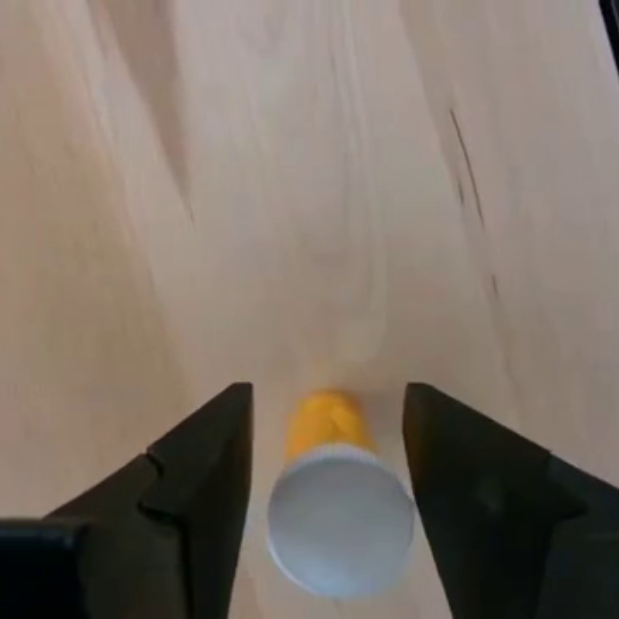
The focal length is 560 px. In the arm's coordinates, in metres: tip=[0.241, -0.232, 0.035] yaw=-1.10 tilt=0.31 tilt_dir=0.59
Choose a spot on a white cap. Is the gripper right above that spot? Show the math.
White cap: pixel (337, 514)
Spot straight below the gripper: (329, 369)
Offset right in the picture ≈ -0.001 m
Offset up in the picture ≈ -0.016 m
Picture right, in the arm's axes = (cos(yaw), sin(yaw)) = (cos(-1.10), sin(-1.10)) = (0.454, -0.891)
Picture up, in the arm's axes = (-sin(yaw), cos(yaw)) = (0.891, 0.454)
Move = offset right × picture right + offset up × picture up = -0.001 × (0.454, -0.891) + (-0.016) × (0.891, 0.454) = (-0.015, -0.006) m
Target = tip + move = (0.241, -0.232) + (-0.015, -0.006) = (0.226, -0.238) m
Distance to move = √((-0.015)² + (-0.006)²) = 0.016 m
Lined up (within 0.02 m)? 0.016 < 0.02, so yes
